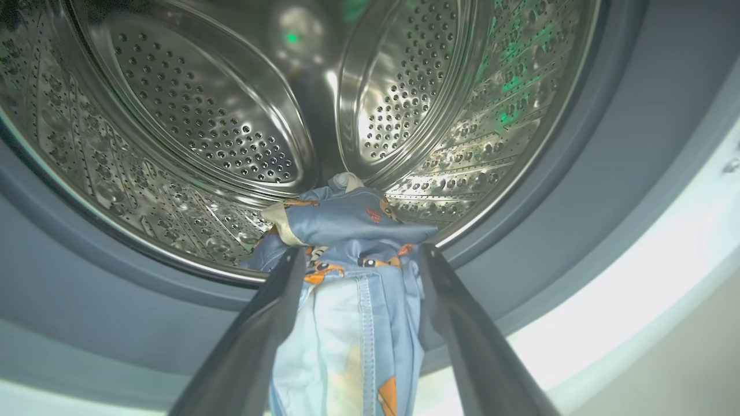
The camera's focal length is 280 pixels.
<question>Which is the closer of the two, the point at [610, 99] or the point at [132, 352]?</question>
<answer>point at [132, 352]</answer>
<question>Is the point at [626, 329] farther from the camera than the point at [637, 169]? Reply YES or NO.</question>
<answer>YES</answer>
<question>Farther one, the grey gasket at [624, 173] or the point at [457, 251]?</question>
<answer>point at [457, 251]</answer>
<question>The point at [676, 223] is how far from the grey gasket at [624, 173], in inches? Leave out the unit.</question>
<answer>2.5</answer>
